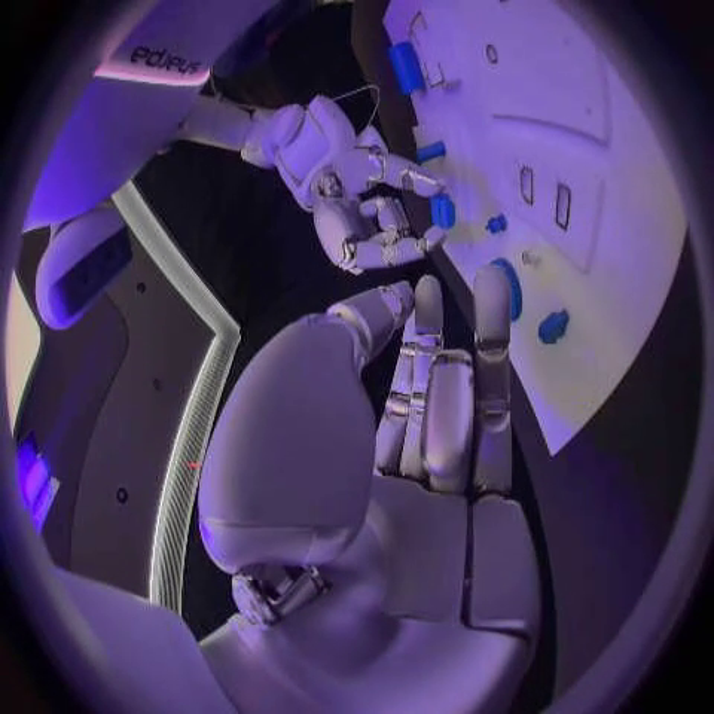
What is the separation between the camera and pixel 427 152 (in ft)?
0.64

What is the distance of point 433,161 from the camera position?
242mm
